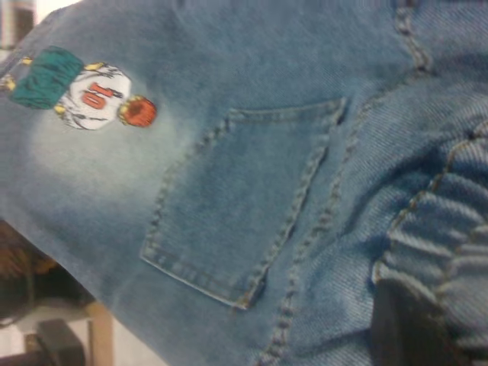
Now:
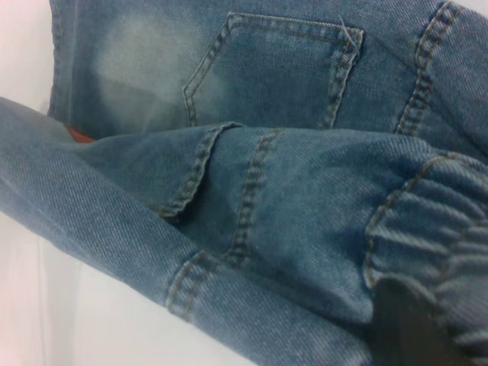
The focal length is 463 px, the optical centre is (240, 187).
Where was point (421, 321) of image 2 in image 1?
on the gripper
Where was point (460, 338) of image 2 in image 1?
on the gripper
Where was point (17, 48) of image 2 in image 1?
out of view
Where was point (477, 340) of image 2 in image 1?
on the gripper
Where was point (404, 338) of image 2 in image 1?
on the gripper
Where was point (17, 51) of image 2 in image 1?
out of view
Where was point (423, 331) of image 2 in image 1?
on the gripper
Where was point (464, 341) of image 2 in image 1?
on the gripper
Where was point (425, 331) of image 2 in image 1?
on the gripper
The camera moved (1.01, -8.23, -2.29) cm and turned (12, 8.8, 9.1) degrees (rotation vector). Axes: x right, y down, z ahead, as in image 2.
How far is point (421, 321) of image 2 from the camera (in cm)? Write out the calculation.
Match in image 1: it moves with the camera, so can't triangulate
Depth by eye ≈ 10.0 cm
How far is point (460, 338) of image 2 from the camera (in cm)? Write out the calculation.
Match in image 1: it moves with the camera, so can't triangulate
Depth by eye ≈ 11.5 cm
